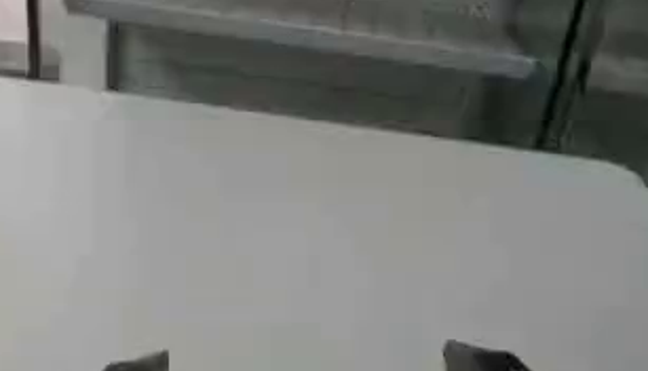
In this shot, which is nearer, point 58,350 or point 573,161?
point 58,350

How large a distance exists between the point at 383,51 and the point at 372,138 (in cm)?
70.3

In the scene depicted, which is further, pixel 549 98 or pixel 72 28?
pixel 72 28

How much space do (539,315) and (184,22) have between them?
1.062 m

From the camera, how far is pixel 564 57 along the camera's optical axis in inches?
47.89

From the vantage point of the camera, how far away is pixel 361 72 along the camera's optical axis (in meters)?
1.684

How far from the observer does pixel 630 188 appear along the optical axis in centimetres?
62.1

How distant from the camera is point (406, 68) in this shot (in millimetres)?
1669

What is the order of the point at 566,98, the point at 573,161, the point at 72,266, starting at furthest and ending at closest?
the point at 566,98 > the point at 573,161 > the point at 72,266

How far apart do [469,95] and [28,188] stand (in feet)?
4.421

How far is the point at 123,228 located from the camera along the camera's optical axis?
0.439 m

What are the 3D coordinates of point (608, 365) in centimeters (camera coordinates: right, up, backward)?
(15.3, -9.7, -37.8)

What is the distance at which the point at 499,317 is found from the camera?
16.03 inches

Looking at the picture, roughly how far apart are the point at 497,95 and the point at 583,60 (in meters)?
0.427

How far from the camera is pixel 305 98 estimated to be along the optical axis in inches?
67.71

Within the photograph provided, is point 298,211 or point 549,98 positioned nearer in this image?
point 298,211

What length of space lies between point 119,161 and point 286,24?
33.56 inches

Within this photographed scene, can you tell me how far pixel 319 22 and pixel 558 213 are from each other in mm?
898

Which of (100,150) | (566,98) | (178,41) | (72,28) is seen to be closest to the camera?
(100,150)

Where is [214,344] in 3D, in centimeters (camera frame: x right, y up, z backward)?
(-5.6, -8.0, -34.7)

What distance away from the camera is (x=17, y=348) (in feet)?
1.061

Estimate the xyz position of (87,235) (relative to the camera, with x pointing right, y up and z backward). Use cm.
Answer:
(-14.6, -3.1, -42.5)

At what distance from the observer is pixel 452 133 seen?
1.719 m
